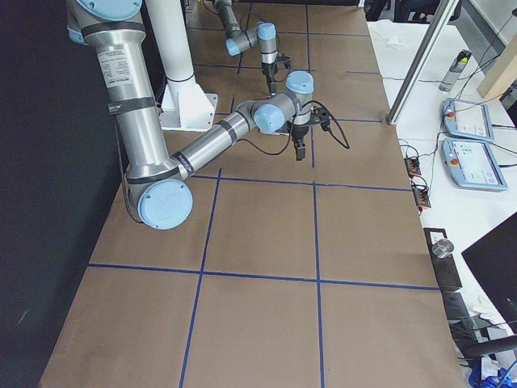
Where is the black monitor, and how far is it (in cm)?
(492, 258), 88.6 cm
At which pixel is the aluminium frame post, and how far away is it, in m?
(444, 15), 1.019 m
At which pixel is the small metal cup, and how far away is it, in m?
(441, 248), 1.086 m
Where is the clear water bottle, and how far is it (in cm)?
(455, 69), 167.6 cm
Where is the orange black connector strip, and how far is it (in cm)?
(421, 196), 128.3 cm
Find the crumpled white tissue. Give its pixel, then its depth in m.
(394, 42), 2.036 m
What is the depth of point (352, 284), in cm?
100.1
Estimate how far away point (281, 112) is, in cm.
79.8
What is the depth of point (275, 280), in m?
1.008
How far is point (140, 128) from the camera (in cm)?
61.0
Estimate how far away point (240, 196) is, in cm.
120.3
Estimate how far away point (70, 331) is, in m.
0.916
